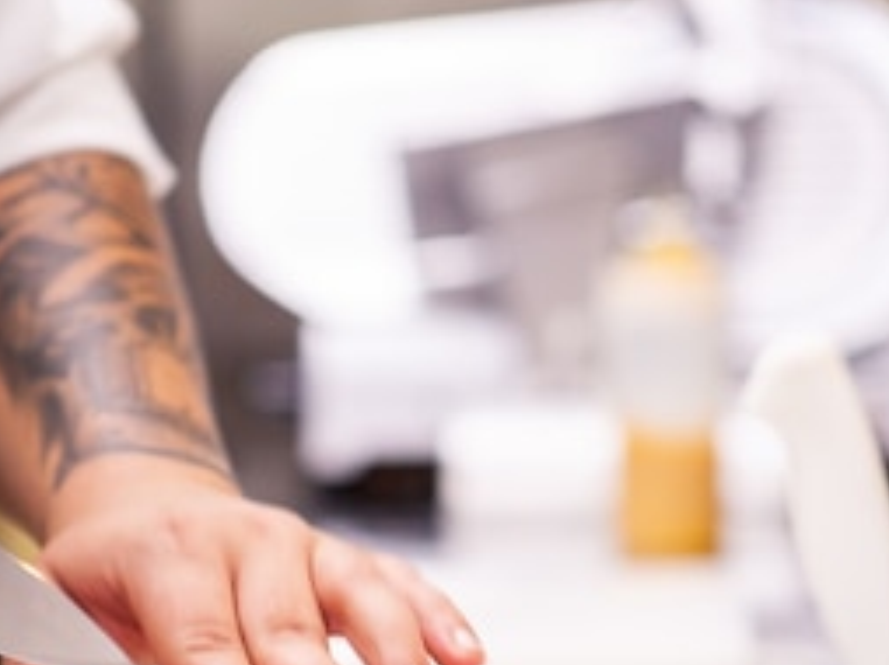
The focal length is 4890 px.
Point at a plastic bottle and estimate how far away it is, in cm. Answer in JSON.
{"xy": [663, 379], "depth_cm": 258.1}
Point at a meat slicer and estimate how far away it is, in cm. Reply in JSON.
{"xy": [551, 155], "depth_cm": 327.5}
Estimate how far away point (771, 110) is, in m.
3.261
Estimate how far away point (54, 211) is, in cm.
218.9
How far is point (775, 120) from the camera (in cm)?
326.1
